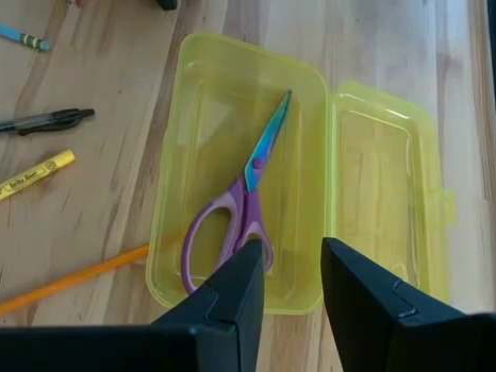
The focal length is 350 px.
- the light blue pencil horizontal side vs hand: Left
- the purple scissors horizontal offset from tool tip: 27 millimetres to the left
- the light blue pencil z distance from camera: 273 millimetres
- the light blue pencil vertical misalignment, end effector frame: 74 millimetres up
